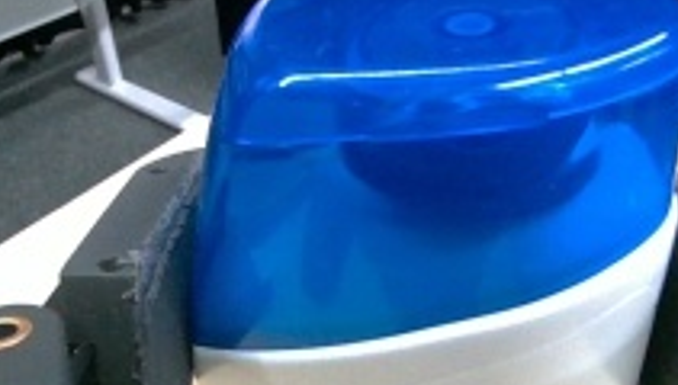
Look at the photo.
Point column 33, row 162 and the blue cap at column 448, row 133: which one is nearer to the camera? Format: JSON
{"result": "blue cap at column 448, row 133"}
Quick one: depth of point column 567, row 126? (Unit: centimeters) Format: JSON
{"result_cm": 6.2}
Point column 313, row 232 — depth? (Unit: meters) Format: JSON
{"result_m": 0.067}
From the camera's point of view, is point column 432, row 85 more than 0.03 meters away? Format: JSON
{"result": true}
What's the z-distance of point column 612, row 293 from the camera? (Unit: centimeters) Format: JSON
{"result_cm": 7.1}
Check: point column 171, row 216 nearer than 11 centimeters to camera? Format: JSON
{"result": true}
